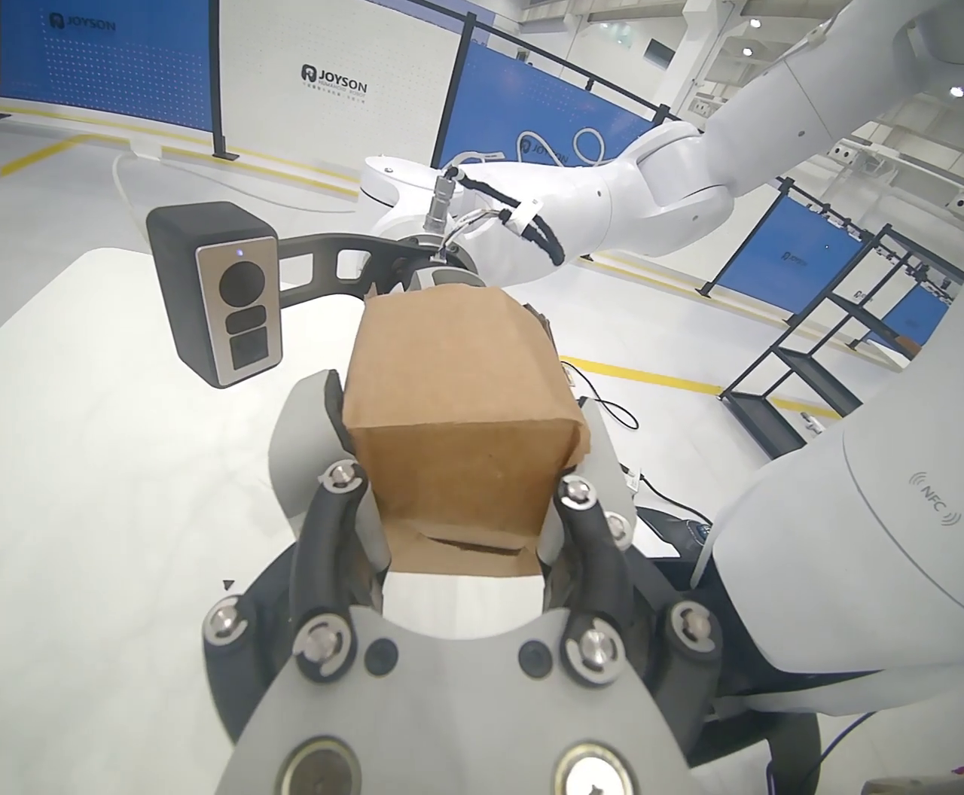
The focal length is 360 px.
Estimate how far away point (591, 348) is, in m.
2.025
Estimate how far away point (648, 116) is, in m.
2.475
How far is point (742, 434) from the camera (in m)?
1.862
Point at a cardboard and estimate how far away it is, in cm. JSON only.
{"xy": [463, 418], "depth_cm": 9.7}
